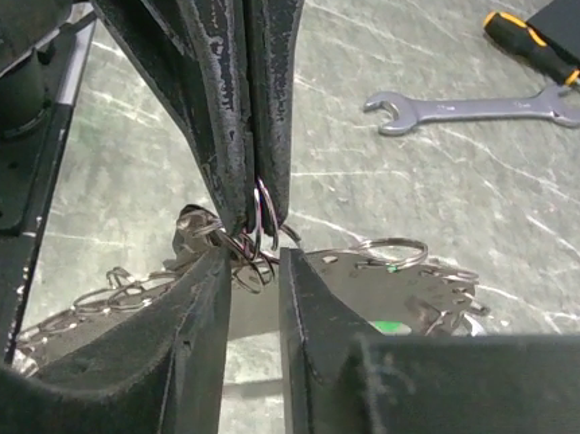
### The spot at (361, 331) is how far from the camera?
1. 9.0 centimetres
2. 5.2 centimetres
1

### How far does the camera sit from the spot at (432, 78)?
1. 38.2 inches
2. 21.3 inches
2

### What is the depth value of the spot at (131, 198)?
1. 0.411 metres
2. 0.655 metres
1

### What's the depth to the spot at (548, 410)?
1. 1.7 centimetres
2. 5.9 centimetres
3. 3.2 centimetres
3

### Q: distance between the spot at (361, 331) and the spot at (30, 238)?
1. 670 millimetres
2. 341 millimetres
2

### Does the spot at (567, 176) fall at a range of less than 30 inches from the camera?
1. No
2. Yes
2

